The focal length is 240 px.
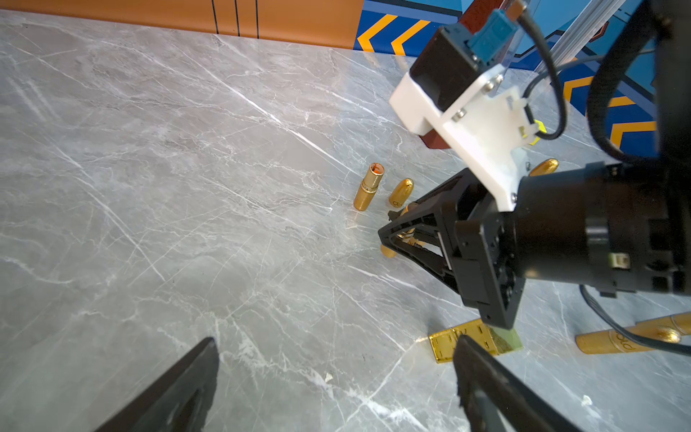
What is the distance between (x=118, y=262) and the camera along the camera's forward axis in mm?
205

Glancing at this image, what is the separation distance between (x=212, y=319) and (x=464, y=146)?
0.217m

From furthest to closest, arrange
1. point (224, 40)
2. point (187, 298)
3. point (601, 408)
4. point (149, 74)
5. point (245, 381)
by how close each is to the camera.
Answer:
point (224, 40), point (149, 74), point (601, 408), point (187, 298), point (245, 381)

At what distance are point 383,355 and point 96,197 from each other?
299 millimetres

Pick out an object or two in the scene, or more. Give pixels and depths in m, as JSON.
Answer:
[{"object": "gold cap", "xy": [401, 193], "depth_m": 0.286}]

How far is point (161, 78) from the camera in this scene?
33.3 cm

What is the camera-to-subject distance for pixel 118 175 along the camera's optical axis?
246 mm

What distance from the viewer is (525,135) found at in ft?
0.418

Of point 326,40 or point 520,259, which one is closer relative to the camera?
point 520,259

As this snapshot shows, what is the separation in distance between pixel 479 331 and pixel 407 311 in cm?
7.3

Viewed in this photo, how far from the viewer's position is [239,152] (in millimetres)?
295

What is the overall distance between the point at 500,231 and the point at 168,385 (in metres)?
0.156

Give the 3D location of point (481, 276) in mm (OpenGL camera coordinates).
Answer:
(77, -33, -129)

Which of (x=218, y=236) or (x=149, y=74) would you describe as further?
(x=149, y=74)

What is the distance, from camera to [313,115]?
361 mm

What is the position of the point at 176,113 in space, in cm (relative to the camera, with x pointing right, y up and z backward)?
(-20.3, 11.5, -30.5)

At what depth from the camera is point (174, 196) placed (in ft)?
0.808

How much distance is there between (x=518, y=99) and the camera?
0.124 metres
